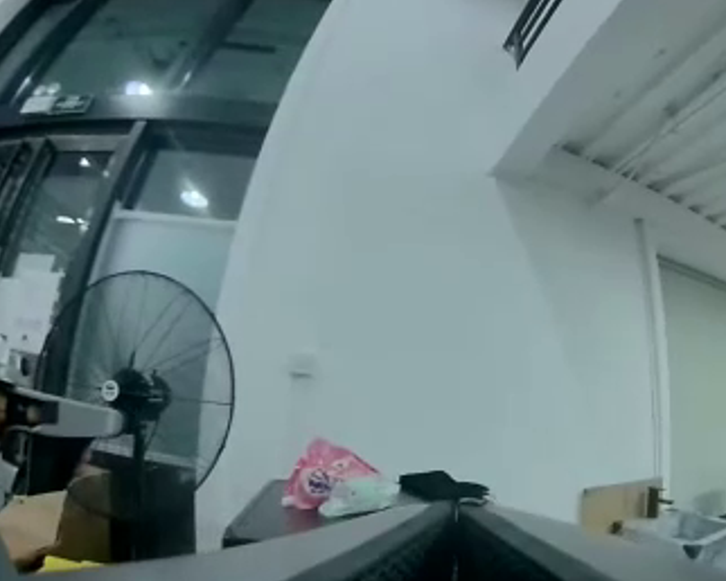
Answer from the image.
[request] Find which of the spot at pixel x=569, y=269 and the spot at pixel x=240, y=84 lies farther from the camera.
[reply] spot at pixel x=240, y=84
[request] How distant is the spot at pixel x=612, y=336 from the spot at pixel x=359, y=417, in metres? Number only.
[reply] 1.47
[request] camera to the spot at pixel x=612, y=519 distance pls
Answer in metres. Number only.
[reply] 1.20
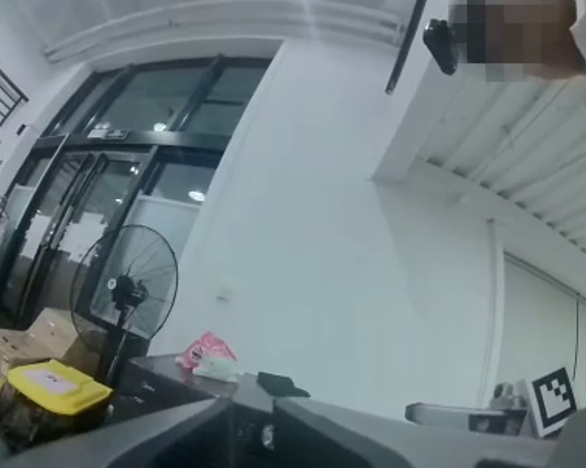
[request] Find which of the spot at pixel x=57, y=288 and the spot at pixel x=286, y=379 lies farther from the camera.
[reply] spot at pixel x=57, y=288
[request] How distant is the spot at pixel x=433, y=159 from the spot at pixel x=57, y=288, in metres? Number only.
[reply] 3.71
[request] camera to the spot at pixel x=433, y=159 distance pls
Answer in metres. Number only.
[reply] 1.87
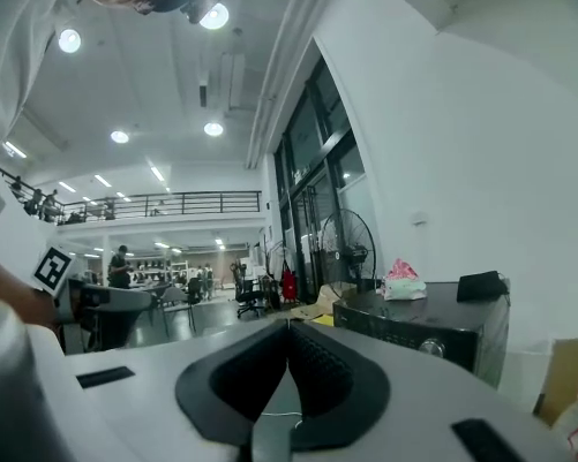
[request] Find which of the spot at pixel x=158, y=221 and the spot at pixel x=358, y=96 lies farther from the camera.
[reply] spot at pixel x=158, y=221
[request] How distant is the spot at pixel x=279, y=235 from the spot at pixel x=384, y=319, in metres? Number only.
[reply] 4.65
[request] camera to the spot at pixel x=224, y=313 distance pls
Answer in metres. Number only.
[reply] 3.87
